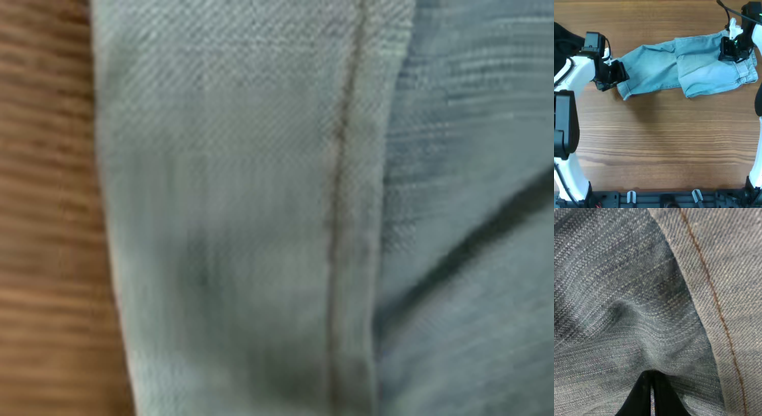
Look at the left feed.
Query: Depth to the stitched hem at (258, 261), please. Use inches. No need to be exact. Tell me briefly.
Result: The stitched hem at (258, 261) sits 3 inches from the camera.
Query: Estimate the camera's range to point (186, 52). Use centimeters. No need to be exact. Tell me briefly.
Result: Relative to the camera, point (186, 52) sits at a depth of 8 centimeters.
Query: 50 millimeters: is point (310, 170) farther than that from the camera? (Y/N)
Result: Y
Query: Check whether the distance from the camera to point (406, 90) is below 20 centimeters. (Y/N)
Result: Y
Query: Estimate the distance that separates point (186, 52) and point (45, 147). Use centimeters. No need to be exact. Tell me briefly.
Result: The Euclidean distance from point (186, 52) to point (45, 147) measures 2 centimeters.
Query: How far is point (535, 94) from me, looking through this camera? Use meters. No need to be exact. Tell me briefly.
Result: Point (535, 94) is at a depth of 0.09 meters.
